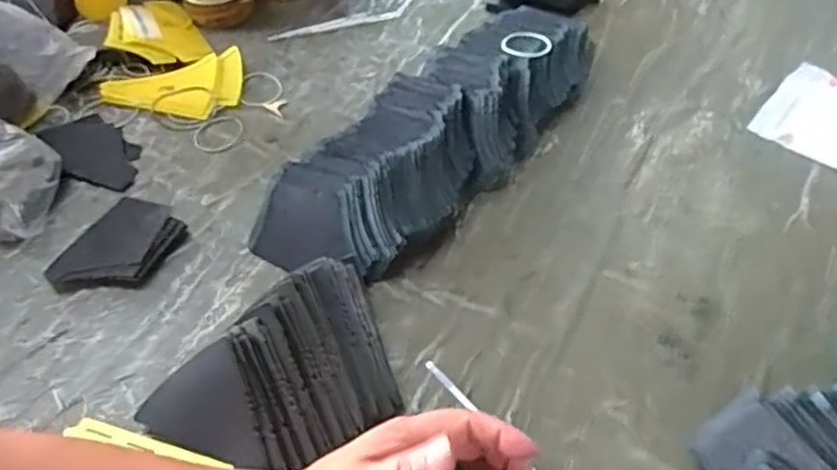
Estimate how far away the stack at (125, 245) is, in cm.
59.2
